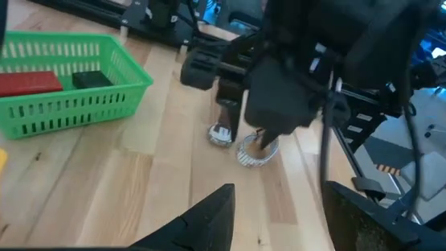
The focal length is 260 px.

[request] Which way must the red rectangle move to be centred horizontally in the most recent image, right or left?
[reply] Right.
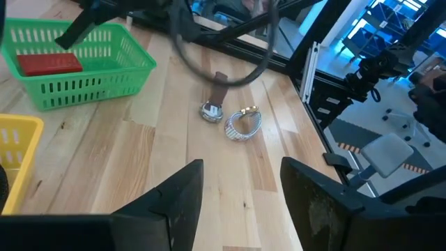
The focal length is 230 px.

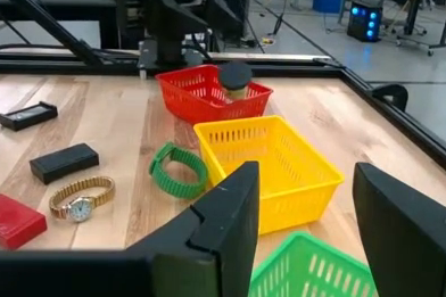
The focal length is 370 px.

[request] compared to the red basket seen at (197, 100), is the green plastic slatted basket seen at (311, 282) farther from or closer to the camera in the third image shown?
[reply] Closer.
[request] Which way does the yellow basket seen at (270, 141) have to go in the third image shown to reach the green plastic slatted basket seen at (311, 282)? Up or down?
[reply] Down.
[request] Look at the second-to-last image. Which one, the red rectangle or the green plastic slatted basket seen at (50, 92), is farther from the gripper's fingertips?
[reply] The red rectangle.
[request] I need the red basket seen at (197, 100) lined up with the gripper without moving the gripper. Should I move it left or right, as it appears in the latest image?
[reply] Right.
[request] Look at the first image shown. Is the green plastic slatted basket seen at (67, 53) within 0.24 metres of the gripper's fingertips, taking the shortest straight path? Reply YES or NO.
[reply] NO.
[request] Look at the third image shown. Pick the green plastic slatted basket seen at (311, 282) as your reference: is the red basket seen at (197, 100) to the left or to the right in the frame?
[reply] Left.
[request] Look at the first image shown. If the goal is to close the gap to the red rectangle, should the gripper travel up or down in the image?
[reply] Up.
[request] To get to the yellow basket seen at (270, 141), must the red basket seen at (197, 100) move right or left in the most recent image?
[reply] Right.
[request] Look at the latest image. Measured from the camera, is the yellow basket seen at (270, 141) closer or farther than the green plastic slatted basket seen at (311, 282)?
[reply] Farther.
